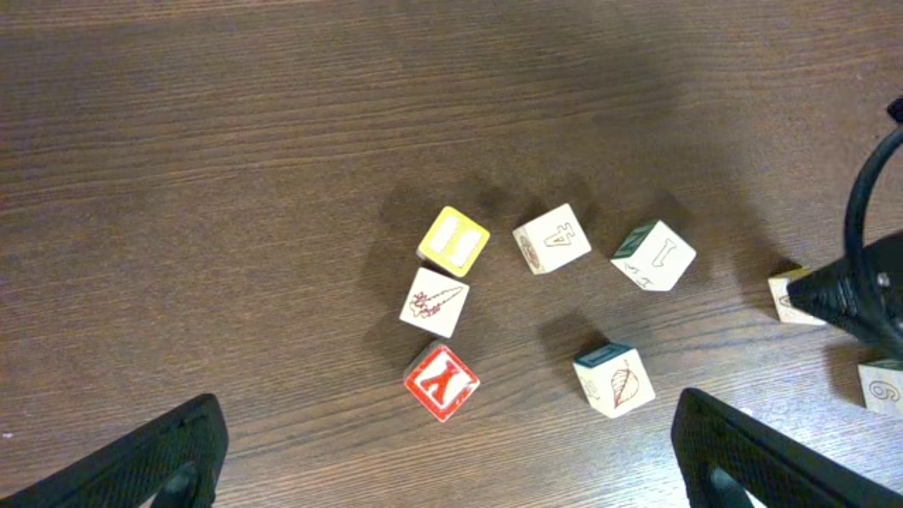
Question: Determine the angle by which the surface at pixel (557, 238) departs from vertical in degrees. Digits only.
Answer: 89

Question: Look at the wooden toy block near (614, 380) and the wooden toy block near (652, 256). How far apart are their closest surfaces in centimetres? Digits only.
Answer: 4

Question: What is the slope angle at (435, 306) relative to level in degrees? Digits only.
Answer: 1

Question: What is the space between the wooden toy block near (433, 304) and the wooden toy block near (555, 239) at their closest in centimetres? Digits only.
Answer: 4

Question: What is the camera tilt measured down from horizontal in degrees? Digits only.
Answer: 82

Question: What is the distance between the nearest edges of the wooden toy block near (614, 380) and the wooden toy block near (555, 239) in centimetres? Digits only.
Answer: 5

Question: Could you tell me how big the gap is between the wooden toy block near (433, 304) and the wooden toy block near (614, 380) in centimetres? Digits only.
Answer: 8

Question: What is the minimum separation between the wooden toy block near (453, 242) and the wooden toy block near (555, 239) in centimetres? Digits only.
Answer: 2

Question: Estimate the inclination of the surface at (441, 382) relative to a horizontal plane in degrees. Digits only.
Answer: 1

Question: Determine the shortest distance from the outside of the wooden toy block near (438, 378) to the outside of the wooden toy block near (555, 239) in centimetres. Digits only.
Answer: 7

